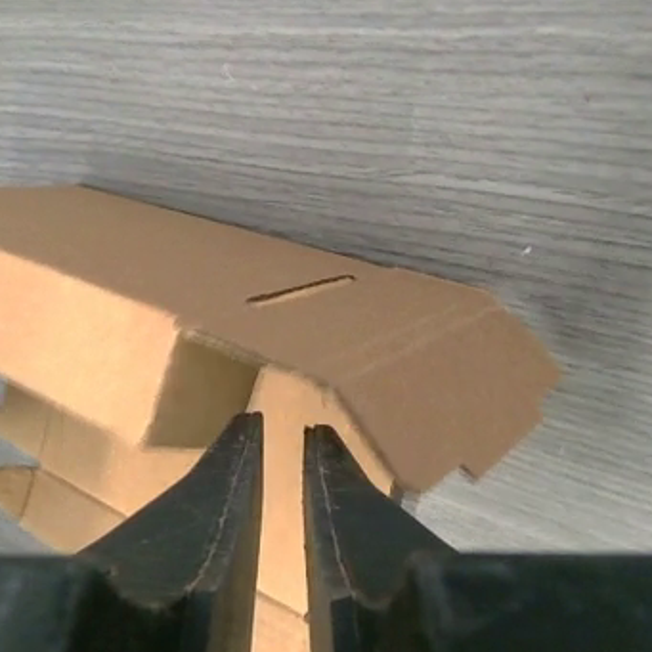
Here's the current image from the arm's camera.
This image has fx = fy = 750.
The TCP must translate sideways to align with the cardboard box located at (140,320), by 1 inch to the left.
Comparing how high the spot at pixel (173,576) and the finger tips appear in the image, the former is lower.
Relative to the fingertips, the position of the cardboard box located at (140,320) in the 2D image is higher.
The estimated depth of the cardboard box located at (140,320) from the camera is 6 inches.
